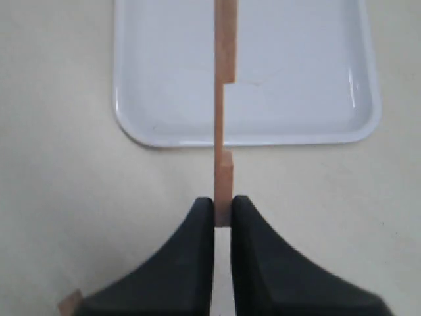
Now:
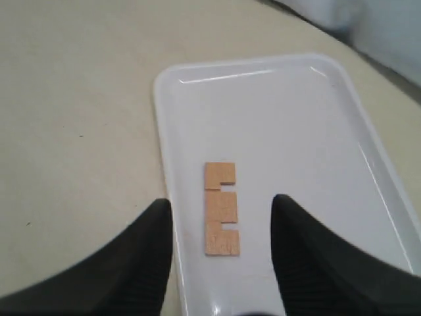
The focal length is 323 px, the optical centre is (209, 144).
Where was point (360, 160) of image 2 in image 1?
out of view
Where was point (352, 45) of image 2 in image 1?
out of view
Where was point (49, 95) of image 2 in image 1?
out of view
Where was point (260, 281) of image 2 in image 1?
[195, 78]
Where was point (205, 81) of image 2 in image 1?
out of view
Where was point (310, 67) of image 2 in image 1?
out of view
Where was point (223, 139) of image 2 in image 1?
out of view
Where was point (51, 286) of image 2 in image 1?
on the gripper
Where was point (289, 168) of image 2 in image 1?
out of view
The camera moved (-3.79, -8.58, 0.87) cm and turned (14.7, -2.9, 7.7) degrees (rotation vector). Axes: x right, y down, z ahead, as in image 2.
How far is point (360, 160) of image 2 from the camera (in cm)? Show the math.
Same point in image 1: out of view, so can't triangulate
Depth by eye: about 29.5 cm
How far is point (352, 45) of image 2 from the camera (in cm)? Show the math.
Same point in image 1: out of view, so can't triangulate
Depth by eye: about 37.3 cm
